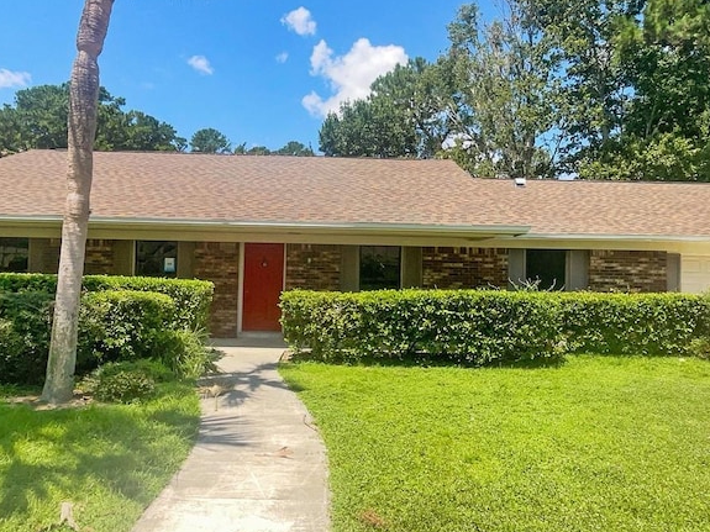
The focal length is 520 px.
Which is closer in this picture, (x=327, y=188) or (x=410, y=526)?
(x=410, y=526)

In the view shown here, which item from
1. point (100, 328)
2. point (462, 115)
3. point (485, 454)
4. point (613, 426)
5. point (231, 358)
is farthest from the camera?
point (462, 115)

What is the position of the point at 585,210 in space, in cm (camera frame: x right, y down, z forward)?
(583, -140, 1339)

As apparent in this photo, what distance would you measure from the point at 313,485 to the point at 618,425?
12.0ft

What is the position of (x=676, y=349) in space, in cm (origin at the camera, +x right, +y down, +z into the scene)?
(617, 162, 1025)

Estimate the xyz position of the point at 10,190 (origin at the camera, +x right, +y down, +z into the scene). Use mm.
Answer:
(-7736, -1685, 11545)

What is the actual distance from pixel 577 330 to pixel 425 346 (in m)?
3.22

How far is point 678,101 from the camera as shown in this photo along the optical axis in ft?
70.7

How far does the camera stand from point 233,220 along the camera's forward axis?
10479 mm

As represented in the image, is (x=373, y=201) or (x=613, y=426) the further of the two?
(x=373, y=201)

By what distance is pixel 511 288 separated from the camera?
12.2 meters

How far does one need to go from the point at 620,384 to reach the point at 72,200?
786cm

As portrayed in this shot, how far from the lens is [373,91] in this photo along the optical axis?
1401 inches

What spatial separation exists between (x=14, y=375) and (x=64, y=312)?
1.77 meters

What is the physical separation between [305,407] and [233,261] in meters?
6.27

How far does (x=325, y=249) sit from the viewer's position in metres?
12.0

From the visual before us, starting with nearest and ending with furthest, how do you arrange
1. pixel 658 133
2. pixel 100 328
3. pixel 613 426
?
pixel 613 426 < pixel 100 328 < pixel 658 133

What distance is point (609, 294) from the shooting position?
10.4 meters

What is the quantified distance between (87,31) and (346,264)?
7.05m

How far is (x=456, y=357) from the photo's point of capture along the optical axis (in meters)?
9.28

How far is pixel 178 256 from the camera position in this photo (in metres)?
11.7

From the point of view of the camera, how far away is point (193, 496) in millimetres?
3910

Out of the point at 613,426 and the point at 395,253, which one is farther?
the point at 395,253
